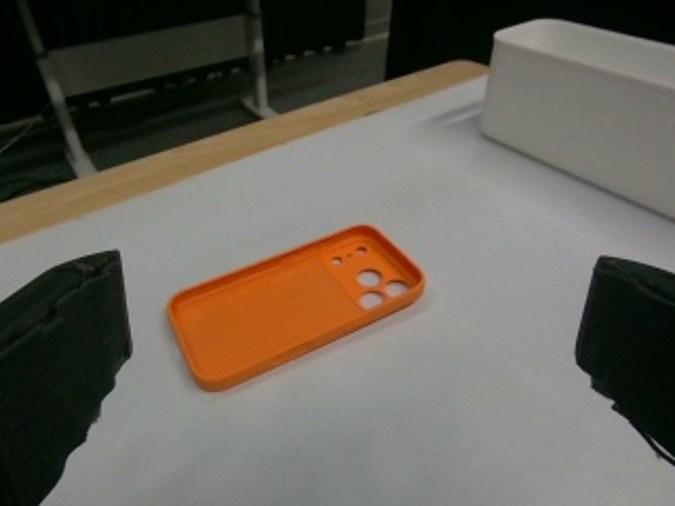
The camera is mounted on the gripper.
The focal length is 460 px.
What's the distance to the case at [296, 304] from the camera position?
Estimated at 28.4 cm.
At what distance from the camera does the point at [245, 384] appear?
24.2 cm, roughly.
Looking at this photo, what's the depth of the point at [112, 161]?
It's about 162.2 cm away.
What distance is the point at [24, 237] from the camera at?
The camera is 32.7 cm from the point at [24, 237].
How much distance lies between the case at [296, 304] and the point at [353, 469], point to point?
Roughly 10.5 cm.
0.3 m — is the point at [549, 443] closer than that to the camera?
Yes
